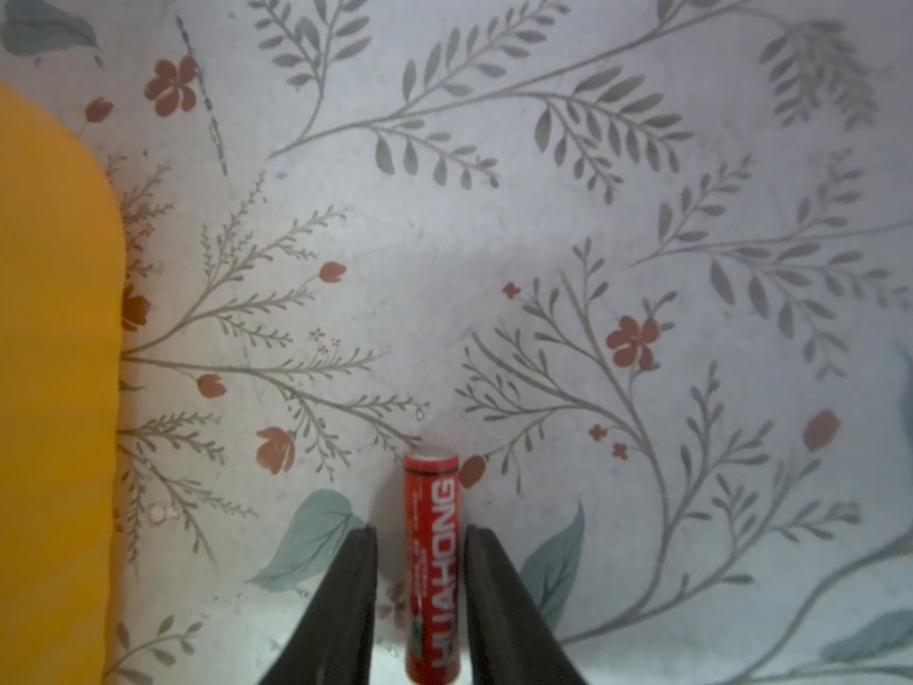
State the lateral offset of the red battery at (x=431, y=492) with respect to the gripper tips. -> 2 millimetres right.
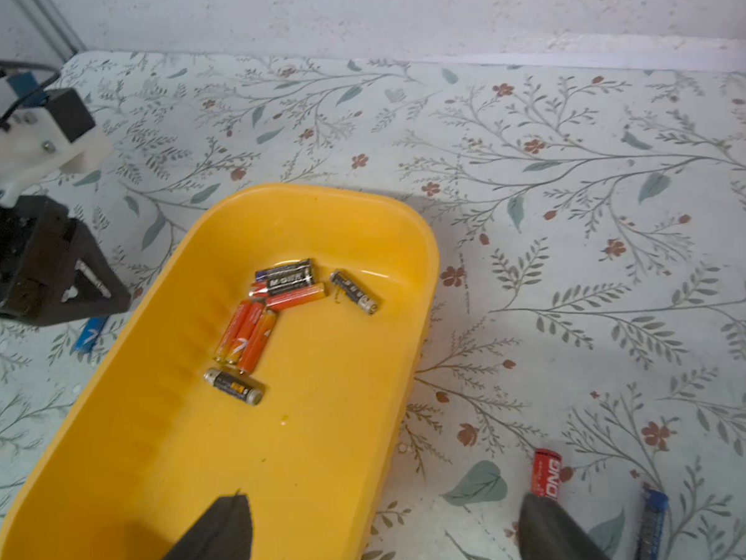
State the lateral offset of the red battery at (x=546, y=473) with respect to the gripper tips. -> 81 millimetres right.
